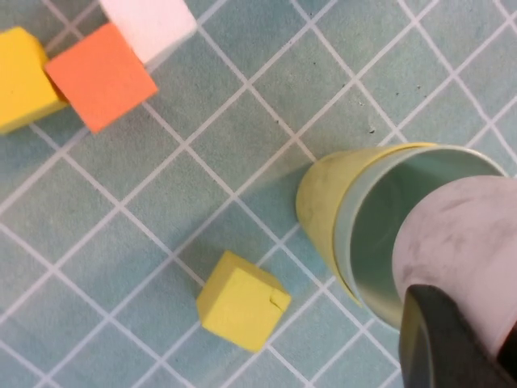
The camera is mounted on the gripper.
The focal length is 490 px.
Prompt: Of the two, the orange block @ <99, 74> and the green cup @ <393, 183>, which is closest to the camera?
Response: green cup

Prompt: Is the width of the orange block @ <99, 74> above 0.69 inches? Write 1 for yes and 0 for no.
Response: 1

